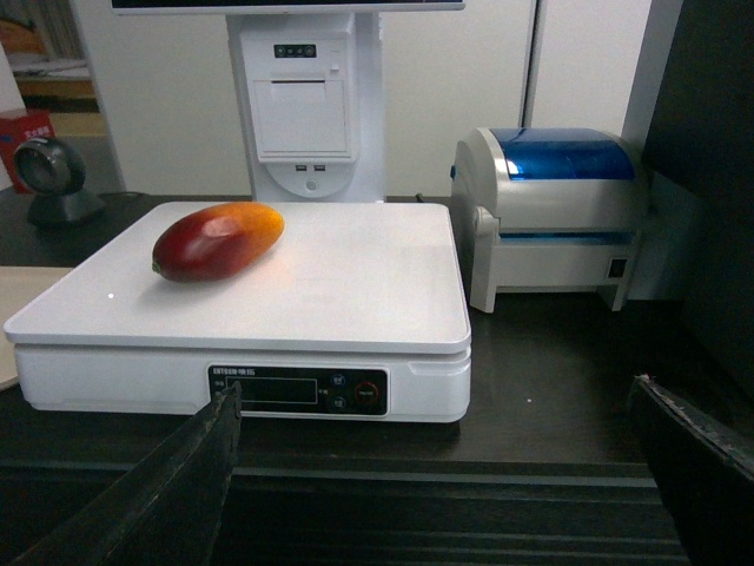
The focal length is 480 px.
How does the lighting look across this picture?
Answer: The white surfaces in the middle are well lit, while the lower edge and right side are quite dark.
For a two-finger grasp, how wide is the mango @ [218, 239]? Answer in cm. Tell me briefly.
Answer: Best guess: 5.8 cm.
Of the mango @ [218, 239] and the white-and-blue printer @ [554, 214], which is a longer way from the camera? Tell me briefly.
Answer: the white-and-blue printer
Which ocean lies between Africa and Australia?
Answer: The Indian Ocean lies between Africa and Australia.
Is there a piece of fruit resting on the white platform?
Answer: Yes, there is.
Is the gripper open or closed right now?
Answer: It's open.
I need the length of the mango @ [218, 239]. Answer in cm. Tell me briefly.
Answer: 11.5 cm or so.
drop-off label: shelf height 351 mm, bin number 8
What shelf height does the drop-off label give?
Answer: 351 mm
